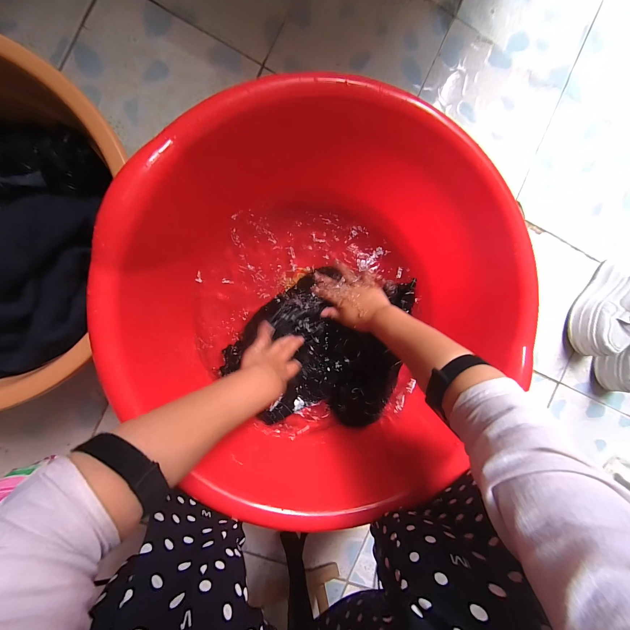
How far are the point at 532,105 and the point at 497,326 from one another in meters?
0.53

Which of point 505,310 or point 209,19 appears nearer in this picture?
point 505,310

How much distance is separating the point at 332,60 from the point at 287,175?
292 mm

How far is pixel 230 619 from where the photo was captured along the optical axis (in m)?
0.20

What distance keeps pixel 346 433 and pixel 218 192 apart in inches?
18.40

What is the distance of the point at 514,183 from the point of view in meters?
0.61

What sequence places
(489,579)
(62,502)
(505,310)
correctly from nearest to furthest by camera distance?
1. (62,502)
2. (489,579)
3. (505,310)

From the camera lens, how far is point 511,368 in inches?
15.07

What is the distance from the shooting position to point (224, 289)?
0.51 metres

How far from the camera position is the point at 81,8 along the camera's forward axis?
0.47 m

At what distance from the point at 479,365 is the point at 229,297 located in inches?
16.38

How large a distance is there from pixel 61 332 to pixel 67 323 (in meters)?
0.01

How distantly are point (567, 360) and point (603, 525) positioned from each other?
63.1cm

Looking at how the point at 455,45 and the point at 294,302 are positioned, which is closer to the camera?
the point at 294,302

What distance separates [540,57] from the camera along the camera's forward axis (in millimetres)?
582

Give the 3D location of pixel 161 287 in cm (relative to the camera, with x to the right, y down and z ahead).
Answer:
(-22.4, -4.0, 38.9)

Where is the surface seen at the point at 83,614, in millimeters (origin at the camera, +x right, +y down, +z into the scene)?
(-133, 172, 153)

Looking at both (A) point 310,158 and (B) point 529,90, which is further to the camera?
(B) point 529,90

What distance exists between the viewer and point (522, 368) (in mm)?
379

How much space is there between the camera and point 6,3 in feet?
1.47

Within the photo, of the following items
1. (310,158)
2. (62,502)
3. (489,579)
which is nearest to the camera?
(62,502)

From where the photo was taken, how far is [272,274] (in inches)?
19.68

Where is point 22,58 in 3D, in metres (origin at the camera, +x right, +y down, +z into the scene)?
(-0.336, -0.295, 0.307)
